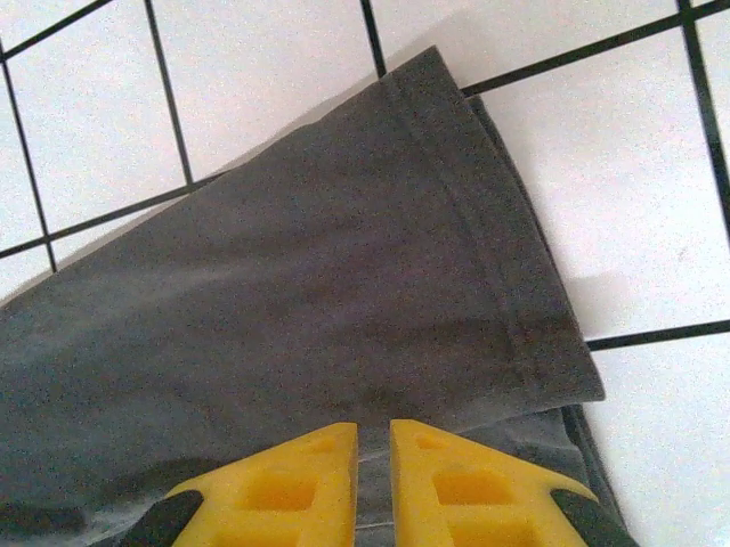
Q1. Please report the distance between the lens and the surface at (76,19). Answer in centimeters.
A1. About 22.2 cm.

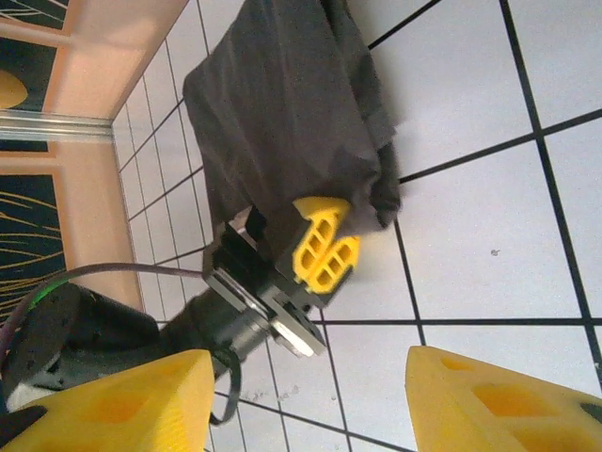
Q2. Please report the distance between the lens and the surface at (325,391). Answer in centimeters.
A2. About 34.5 cm.

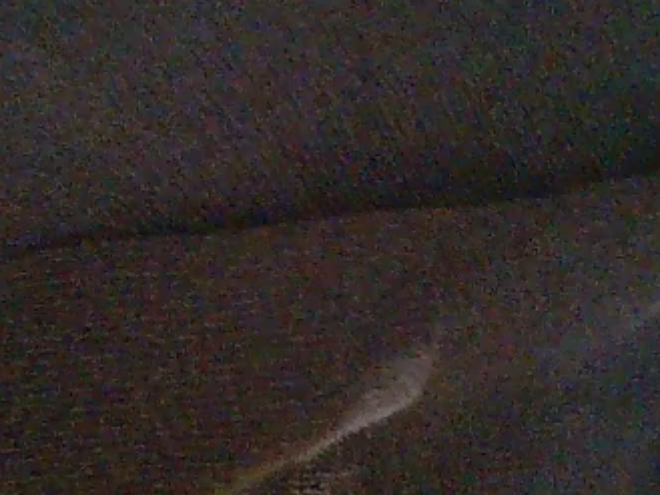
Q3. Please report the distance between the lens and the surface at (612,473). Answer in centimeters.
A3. About 10.7 cm.

